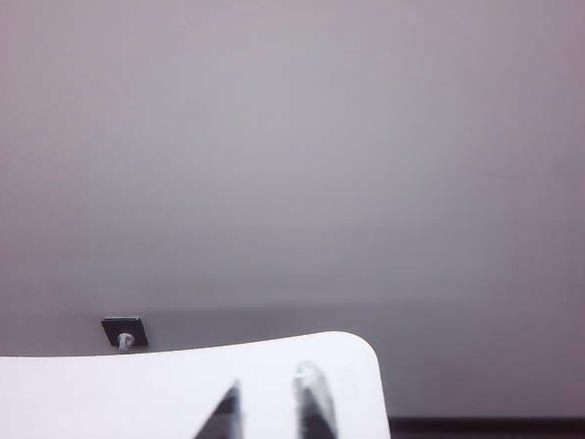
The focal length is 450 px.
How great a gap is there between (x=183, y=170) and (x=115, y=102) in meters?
0.151

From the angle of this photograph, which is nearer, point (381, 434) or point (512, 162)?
point (381, 434)

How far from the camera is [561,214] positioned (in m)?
0.803

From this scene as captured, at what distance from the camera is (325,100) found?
718 mm

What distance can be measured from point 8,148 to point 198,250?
370 millimetres

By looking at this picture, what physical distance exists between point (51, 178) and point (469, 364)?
95.1 cm

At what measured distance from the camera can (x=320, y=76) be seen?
699 mm

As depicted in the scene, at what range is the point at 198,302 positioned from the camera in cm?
97.0

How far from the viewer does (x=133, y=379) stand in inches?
20.75

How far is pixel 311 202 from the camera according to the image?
2.689 feet

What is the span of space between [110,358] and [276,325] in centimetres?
47.6

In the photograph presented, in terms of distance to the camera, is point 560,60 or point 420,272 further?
point 420,272

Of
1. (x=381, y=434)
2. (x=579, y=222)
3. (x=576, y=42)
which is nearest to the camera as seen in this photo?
(x=381, y=434)

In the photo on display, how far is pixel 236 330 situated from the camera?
3.312 ft

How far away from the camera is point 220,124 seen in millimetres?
751

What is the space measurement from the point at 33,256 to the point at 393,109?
29.90 inches

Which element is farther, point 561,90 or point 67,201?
point 67,201

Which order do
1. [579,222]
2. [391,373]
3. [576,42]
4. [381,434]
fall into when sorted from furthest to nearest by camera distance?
[391,373] > [579,222] > [576,42] > [381,434]

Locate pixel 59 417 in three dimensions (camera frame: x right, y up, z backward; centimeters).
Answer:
(-25.0, -21.2, -49.0)

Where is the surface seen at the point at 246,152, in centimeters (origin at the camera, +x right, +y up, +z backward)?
(-7.8, 11.5, -77.5)

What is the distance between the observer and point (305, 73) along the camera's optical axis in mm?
698

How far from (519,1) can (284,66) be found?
1.124ft

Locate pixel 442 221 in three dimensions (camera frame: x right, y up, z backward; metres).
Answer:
(0.276, -0.005, -0.826)
